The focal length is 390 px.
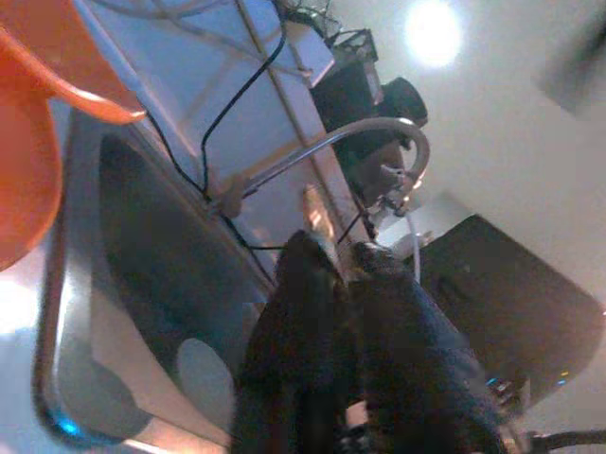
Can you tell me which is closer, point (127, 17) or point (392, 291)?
point (392, 291)

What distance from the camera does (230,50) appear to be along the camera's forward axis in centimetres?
49.0

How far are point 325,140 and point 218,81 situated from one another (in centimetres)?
16.6

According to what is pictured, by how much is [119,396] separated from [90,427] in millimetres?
23

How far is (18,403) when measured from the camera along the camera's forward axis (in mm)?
125

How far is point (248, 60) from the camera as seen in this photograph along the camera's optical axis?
49.8cm

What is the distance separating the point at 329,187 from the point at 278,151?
11.3cm

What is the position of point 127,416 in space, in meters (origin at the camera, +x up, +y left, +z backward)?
(-0.078, 0.076, -0.162)

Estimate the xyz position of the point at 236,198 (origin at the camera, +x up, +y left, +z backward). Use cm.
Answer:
(5.0, 10.6, -56.7)

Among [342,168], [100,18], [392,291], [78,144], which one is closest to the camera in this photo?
[392,291]

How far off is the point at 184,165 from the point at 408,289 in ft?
1.772

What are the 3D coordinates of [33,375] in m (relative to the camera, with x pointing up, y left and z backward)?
(-0.050, 0.096, -0.134)

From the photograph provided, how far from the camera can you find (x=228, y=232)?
0.617 m

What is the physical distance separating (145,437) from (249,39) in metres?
0.464

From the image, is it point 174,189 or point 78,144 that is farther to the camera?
point 174,189

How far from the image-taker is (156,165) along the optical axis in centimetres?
48.0

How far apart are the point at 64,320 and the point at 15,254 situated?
0.108ft

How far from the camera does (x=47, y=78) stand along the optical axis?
0.344ft

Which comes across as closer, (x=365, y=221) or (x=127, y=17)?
(x=127, y=17)

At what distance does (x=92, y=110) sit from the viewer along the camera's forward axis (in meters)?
0.127

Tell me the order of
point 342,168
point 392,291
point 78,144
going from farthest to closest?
point 342,168
point 78,144
point 392,291

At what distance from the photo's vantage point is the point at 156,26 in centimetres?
45.9

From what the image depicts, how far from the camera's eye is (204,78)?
50.7 centimetres
